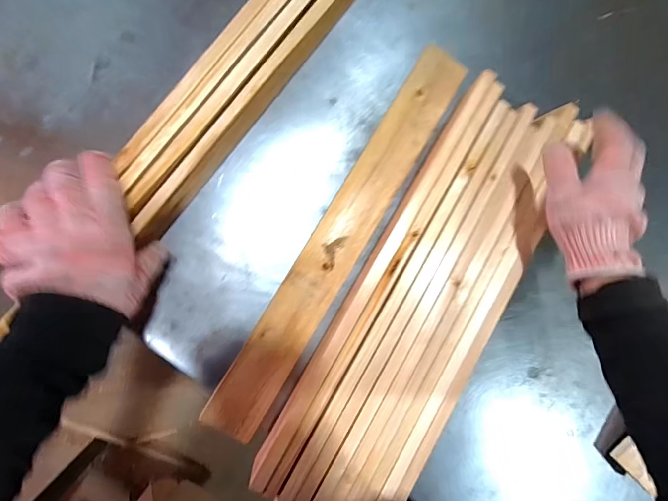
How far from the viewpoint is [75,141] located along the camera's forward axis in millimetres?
383

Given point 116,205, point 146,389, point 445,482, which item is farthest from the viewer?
point 146,389

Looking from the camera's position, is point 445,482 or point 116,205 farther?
point 445,482

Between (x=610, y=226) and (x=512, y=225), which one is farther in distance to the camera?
(x=512, y=225)

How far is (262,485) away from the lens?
0.36 meters

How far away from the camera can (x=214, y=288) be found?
410 millimetres

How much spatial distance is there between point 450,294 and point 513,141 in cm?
18.6

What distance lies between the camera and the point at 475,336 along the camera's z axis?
1.300 ft

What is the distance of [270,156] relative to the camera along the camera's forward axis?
0.43 m

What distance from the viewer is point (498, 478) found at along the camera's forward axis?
47.4 cm

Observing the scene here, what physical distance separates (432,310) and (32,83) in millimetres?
476

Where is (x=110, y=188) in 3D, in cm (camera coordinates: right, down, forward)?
(-18.0, -5.0, 29.7)

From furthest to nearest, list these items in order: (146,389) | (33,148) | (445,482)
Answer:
(146,389)
(445,482)
(33,148)

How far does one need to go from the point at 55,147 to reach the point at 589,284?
540 mm

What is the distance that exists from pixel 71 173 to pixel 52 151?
0.12 m

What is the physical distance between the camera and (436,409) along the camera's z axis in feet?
1.27

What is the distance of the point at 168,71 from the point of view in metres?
0.40

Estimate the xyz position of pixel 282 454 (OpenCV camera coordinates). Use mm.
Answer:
(-51, 200, 361)

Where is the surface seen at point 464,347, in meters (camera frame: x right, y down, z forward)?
(0.140, 0.104, 0.393)

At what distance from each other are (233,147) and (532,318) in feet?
1.40

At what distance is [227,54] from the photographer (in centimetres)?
36.4

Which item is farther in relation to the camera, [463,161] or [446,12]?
[446,12]

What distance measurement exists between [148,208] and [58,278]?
0.337 ft
